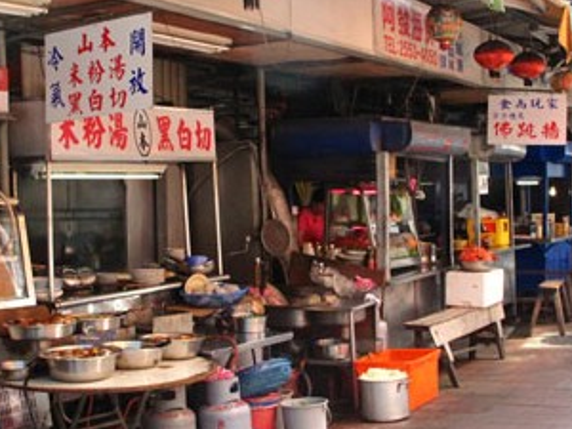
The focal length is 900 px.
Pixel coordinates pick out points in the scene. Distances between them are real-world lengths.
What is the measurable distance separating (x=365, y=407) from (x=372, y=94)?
421cm

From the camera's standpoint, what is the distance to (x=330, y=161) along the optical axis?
944cm

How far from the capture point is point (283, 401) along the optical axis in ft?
23.2

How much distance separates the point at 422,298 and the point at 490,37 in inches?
119

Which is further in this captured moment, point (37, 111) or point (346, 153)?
point (346, 153)

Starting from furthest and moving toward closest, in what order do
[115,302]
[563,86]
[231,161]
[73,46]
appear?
[563,86], [231,161], [115,302], [73,46]

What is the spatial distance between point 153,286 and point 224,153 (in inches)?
75.1

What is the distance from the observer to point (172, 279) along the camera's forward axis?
768 cm

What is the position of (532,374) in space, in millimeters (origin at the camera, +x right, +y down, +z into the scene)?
(2528, 1639, 9283)

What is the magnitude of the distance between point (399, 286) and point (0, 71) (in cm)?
500

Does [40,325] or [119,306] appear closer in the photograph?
[40,325]

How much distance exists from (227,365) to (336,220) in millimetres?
2886

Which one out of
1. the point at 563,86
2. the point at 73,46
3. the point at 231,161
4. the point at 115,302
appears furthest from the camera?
the point at 563,86

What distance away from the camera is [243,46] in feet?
23.9

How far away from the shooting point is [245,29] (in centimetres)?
646

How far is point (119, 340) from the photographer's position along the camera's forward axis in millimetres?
6231

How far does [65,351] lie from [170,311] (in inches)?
79.0

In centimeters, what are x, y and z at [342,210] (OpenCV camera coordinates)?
(58, -4, 940)

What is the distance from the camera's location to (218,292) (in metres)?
7.32

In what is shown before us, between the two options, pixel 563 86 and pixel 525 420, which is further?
pixel 563 86

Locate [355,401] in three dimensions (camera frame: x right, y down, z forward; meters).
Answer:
(0.62, 1.66, 8.08)

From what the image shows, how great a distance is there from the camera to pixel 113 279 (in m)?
7.25

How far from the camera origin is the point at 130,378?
5.14 meters
